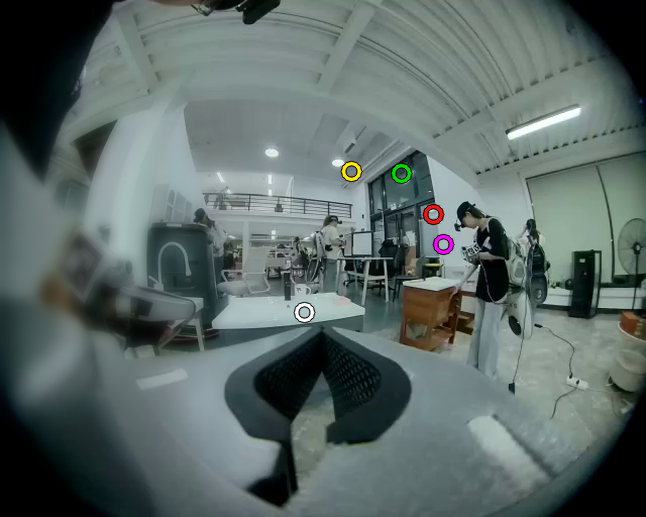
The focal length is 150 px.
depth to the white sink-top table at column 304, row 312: 71 centimeters.
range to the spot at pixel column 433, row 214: 404 centimeters.
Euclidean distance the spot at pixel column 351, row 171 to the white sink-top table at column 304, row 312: 778 centimeters.
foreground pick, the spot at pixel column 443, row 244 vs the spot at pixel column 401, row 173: The spot at pixel column 443, row 244.
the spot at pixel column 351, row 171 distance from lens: 693 centimeters.
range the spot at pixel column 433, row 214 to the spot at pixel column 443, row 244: 118 centimeters.
